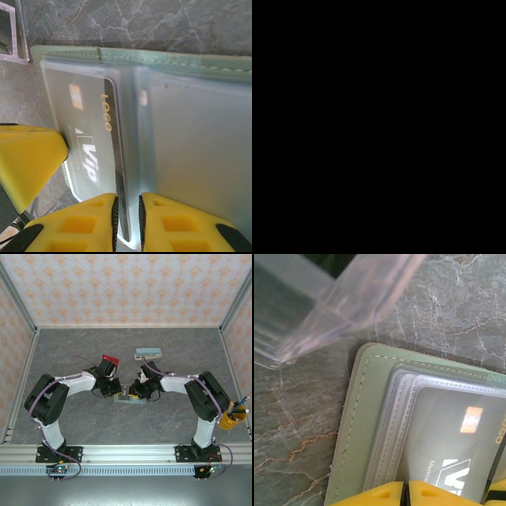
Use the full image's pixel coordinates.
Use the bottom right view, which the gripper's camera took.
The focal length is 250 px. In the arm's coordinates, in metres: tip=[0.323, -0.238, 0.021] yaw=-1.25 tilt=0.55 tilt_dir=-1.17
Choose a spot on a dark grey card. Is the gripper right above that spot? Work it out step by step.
Dark grey card: pixel (461, 438)
Going straight down, the gripper lands at: (391, 475)
Error right in the image ~ 0.028 m
Error up in the image ~ 0.014 m
Image right, in the arm's axes = (cos(yaw), sin(yaw)) = (cos(-1.25), sin(-1.25)) = (0.315, -0.949)
Image up, in the arm's axes = (-sin(yaw), cos(yaw)) = (0.949, 0.315)
Move = error right * image right + error up * image up = 0.028 * (0.315, -0.949) + 0.014 * (0.949, 0.315) = (0.022, -0.022) m
Goal = tip + move = (0.323, -0.238) + (0.022, -0.022) = (0.345, -0.260) m
Length of the move = sqrt(0.022**2 + (-0.022)**2) = 0.031 m
Lined up (within 0.02 m)? 0.031 >= 0.02, so no
